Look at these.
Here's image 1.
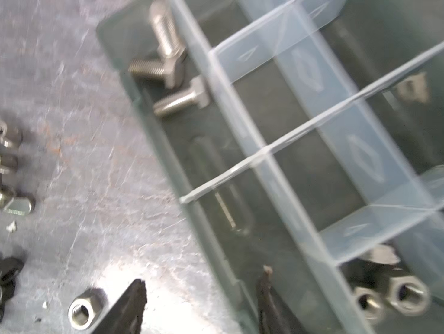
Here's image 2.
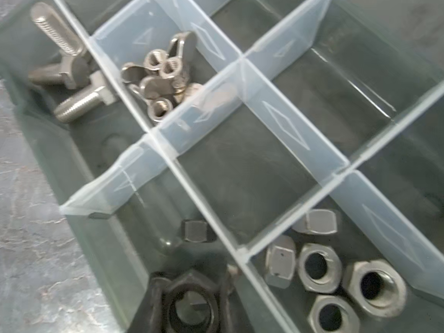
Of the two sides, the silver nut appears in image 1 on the right.
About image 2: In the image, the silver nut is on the right.
